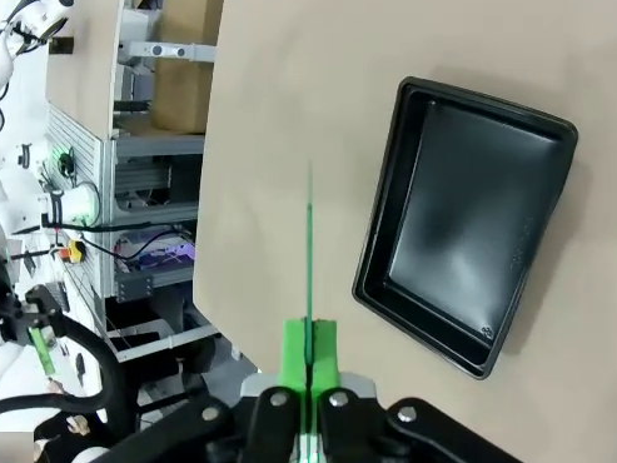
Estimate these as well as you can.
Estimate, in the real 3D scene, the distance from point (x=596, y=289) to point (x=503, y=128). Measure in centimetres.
Around 13.0cm
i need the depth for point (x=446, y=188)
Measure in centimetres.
Around 33.3cm
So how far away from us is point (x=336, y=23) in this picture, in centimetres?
Around 39.1cm
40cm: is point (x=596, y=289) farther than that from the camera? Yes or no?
No
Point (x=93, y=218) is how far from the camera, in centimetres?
Around 142.0cm
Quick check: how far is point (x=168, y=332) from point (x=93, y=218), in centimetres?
Around 118.1cm
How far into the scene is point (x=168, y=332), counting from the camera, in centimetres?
Around 242.5cm
